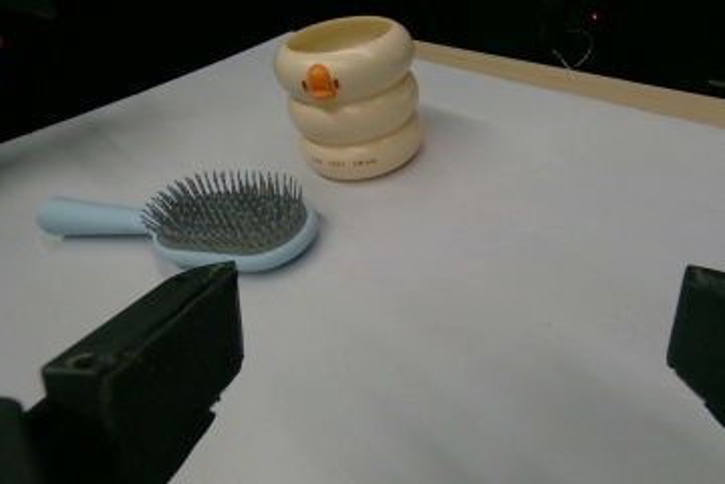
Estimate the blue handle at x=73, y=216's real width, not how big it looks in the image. 2.4 centimetres
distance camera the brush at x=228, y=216 28.9 centimetres
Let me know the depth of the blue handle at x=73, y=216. 32.4 centimetres
